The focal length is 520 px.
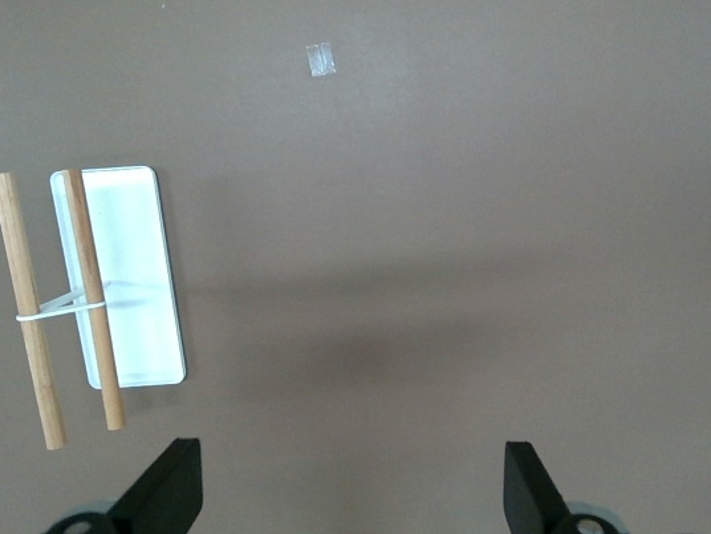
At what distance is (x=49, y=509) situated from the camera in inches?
24.76

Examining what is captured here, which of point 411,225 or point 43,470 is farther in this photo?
point 43,470

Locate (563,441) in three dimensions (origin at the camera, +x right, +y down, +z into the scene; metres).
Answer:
(0.244, 0.205, 0.591)

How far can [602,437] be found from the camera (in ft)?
1.930

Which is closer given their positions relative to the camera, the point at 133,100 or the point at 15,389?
the point at 133,100

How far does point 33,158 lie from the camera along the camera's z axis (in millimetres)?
550

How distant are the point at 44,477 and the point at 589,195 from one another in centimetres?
69.6

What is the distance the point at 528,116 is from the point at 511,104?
0.022m

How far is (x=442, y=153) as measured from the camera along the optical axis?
20.95 inches

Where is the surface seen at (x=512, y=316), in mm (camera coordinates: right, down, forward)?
(175, 55, 564)

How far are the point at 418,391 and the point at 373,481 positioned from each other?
125mm

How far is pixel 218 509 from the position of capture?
622 mm

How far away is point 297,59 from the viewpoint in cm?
52.0

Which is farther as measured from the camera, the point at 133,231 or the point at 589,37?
the point at 133,231

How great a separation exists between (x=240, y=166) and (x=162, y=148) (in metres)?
0.082

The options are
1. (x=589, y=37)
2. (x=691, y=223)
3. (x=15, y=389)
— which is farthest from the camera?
(x=15, y=389)

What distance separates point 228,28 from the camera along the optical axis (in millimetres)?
517

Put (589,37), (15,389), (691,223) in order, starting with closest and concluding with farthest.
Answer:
(589,37), (691,223), (15,389)

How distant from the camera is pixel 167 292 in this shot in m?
0.569

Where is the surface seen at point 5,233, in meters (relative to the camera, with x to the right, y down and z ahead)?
(-0.284, -0.028, 0.433)

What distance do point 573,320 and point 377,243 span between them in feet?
0.777

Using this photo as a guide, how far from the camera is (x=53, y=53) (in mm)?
528

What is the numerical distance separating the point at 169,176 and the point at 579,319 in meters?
0.471
